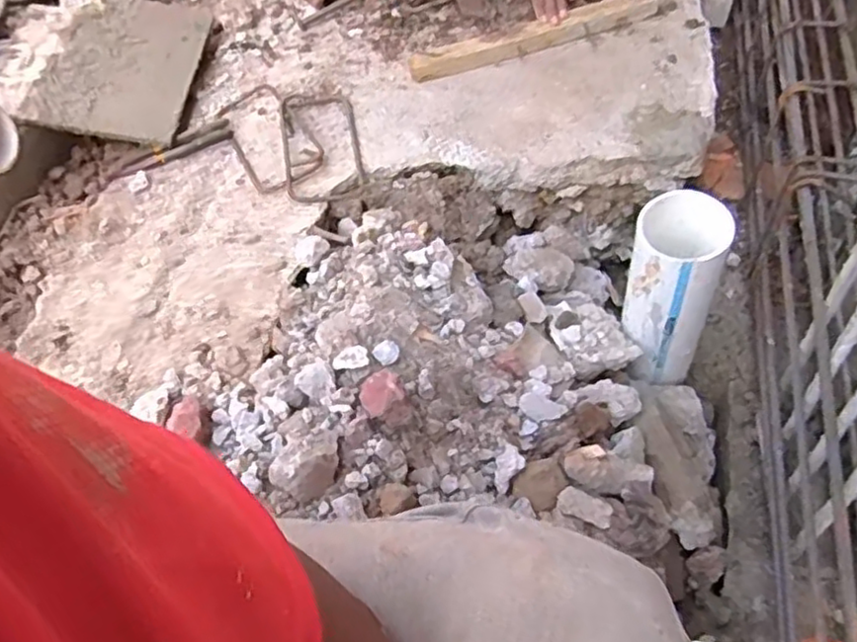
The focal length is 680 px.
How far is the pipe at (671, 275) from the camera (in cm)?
92.6
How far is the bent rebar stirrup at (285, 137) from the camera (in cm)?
109.5
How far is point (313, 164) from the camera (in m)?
1.06
